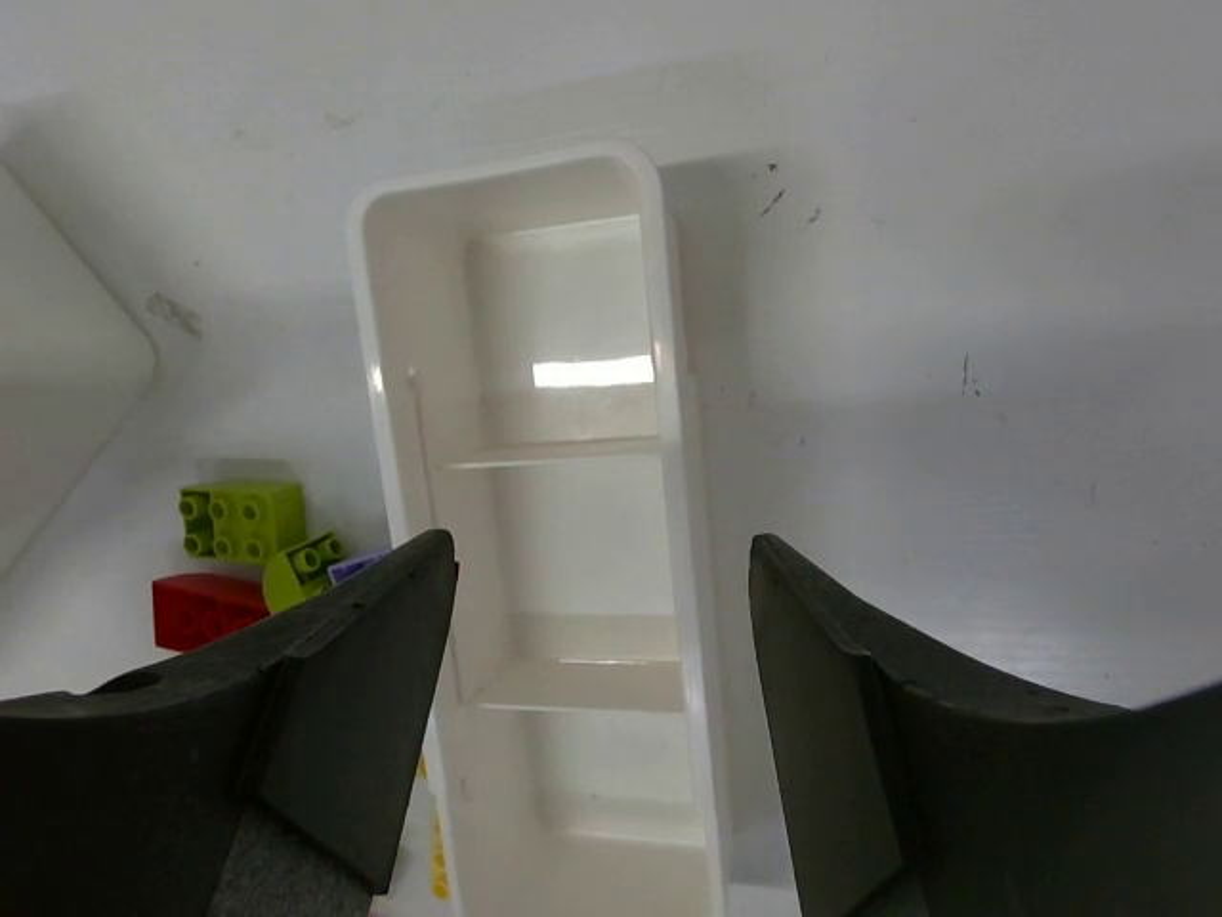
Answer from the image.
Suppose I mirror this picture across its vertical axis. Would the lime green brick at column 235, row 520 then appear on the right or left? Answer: right
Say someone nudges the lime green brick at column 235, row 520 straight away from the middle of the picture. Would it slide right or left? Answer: left
